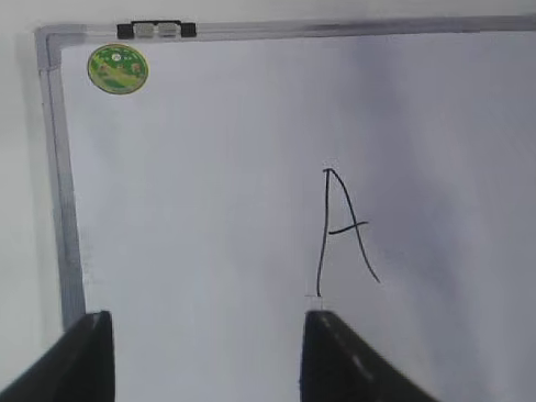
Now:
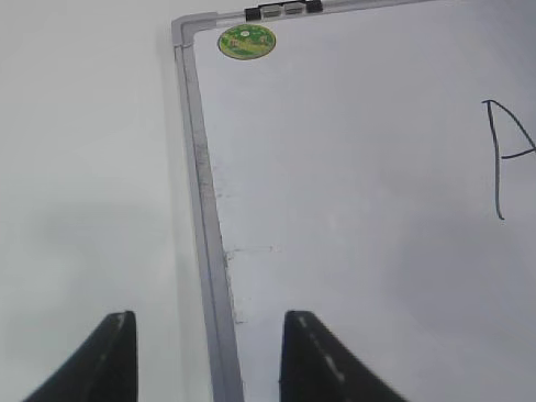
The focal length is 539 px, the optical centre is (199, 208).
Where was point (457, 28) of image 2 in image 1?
[315, 78]
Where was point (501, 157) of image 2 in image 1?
[328, 232]
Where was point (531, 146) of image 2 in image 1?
[352, 222]
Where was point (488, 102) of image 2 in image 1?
[327, 171]
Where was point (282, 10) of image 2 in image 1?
[156, 31]
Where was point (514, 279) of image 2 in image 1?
hidden
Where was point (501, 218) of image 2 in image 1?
[319, 295]
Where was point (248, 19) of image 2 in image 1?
[120, 37]
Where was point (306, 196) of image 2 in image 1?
[167, 269]
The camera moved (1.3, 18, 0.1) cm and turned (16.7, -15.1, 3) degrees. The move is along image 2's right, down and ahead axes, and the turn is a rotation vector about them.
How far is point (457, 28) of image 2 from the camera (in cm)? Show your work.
In image 1: (315, 78)
Lens distortion: small
Without the rotation = (315, 78) rotated by (-16.7, 15.1, -3) degrees = (468, 224)
Parallax in y = 224 - 28 = 196 px
Pixels from centre = 224 - 208 = 16 px
Depth = (focal length · move down - pixels from centre · move ahead) / parallax = (539 · 18 - 16 · 0.1) / 196 = (9702 - 1.6) / 196 = 9700.4 / 196 = 49.5 cm
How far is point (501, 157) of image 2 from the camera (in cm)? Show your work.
In image 1: (328, 232)
Lens distortion: small
Without the rotation = (328, 232) rotated by (-16.7, 15.1, -3) degrees = (513, 397)
Parallax in y = 397 - 157 = 240 px
Pixels from centre = 397 - 208 = 189 px
Depth = (focal length · move down - pixels from centre · move ahead) / parallax = (539 · 18 - 189 · 0.1) / 240 = (9702 - 18.9) / 240 = 9683.1 / 240 = 40.3 cm
